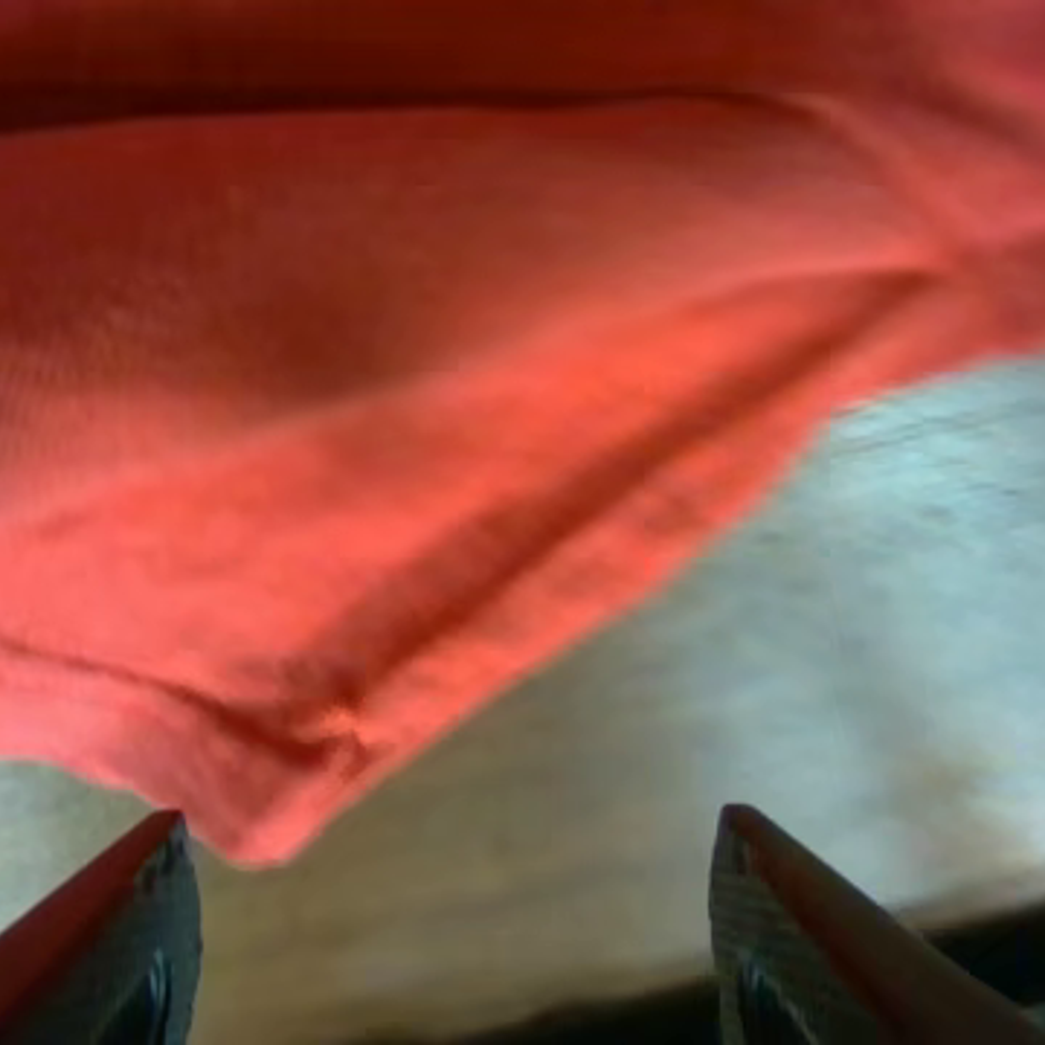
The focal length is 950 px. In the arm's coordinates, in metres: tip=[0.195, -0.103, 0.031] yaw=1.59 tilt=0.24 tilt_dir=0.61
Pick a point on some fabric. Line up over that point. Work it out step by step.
Fabric: pixel (172, 361)
Where the gripper would land: (413, 590)
Error right in the picture ≈ -0.024 m
Error up in the picture ≈ 0.040 m
Picture right, in the arm's axes = (cos(yaw), sin(yaw)) = (cos(1.59), sin(1.59)) = (-0.019, 1.000)
Picture up, in the arm's axes = (-sin(yaw), cos(yaw)) = (-1.000, -0.019)
Move = error right × picture right + error up × picture up = -0.024 × (-0.019, 1.000) + 0.040 × (-1.000, -0.019) = (-0.040, -0.025) m
Goal = tip + move = (0.195, -0.103) + (-0.040, -0.025) = (0.155, -0.128) m
Length of the move = √((-0.040)² + (-0.025)²) = 0.047 m
Lined up already (within 0.02 m)? 0.047 ≥ 0.02, so no
